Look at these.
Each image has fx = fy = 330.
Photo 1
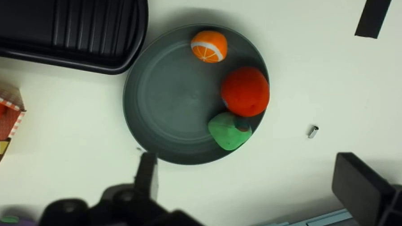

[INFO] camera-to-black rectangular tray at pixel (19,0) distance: 17.5 in
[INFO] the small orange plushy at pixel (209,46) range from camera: 19.3 in
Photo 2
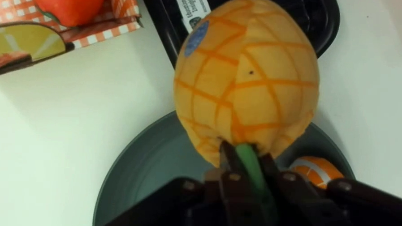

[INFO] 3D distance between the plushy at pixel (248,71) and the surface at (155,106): 7.1 in
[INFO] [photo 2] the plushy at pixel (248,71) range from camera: 5.7 in
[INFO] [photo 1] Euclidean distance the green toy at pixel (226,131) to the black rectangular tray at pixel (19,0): 14.3 in
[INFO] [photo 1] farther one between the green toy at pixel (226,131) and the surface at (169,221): the green toy at pixel (226,131)
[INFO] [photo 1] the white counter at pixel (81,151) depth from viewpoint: 22.3 in
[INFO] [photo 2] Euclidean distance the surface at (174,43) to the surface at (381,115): 8.7 in
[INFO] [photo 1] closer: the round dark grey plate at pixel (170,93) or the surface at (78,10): the surface at (78,10)
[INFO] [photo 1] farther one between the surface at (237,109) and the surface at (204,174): the surface at (204,174)
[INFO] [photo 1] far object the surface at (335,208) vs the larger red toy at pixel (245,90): the surface at (335,208)
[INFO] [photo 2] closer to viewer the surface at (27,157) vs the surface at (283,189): the surface at (283,189)
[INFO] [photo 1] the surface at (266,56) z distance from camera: 22.8 in
